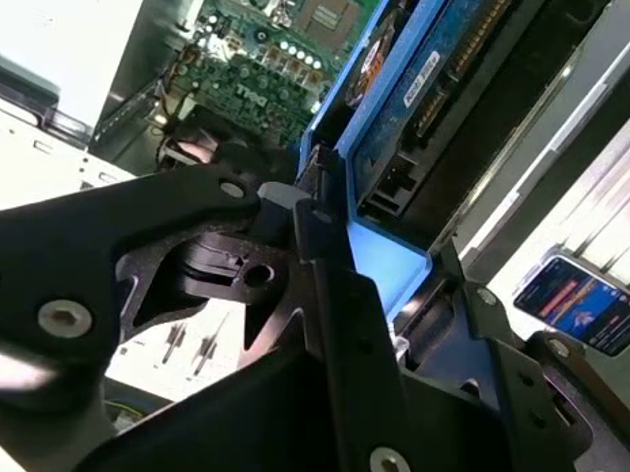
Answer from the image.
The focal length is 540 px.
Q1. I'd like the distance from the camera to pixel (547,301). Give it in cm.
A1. Roughly 54.6 centimetres

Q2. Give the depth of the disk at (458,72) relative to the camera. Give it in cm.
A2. Roughly 11.9 centimetres

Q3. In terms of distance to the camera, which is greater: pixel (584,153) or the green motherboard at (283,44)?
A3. The green motherboard at (283,44)

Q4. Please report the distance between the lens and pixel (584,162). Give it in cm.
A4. Roughly 30.1 centimetres

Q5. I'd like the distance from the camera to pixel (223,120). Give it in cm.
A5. Roughly 40.1 centimetres

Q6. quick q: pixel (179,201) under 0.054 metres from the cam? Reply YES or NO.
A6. NO

